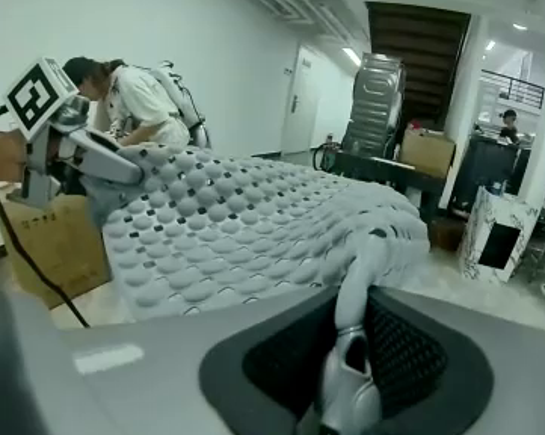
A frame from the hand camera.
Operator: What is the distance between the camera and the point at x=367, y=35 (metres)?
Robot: roughly 2.722 m
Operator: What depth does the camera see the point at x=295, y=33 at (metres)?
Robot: roughly 2.995 m
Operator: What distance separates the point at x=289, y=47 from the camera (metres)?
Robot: roughly 3.055 m
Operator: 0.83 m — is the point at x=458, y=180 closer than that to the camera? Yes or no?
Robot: no
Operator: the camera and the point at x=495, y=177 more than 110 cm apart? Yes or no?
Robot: yes
